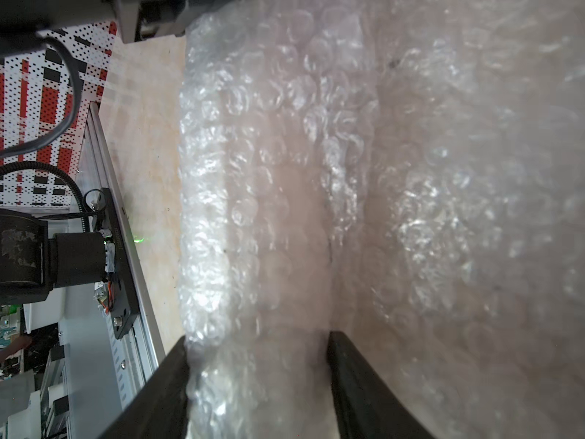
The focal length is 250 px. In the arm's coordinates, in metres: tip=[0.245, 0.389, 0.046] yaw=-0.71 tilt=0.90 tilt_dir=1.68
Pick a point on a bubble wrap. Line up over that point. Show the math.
Bubble wrap: at (395, 147)
Going straight down, the gripper lands at: (314, 330)
Offset right in the picture ≈ 0.042 m
Offset up in the picture ≈ 0.077 m
Picture right, in the arm's axes = (cos(yaw), sin(yaw)) = (cos(-0.71), sin(-0.71)) = (0.758, -0.652)
Picture up, in the arm's axes = (-sin(yaw), cos(yaw)) = (0.652, 0.758)
Move = offset right × picture right + offset up × picture up = 0.042 × (0.758, -0.652) + 0.077 × (0.652, 0.758) = (0.082, 0.031) m
New position = tip + move = (0.245, 0.389) + (0.082, 0.031) = (0.327, 0.420) m
Length of the move = √(0.082² + 0.031²) = 0.088 m
Lined up before moving (within 0.02 m)? 0.088 ≥ 0.02, so no
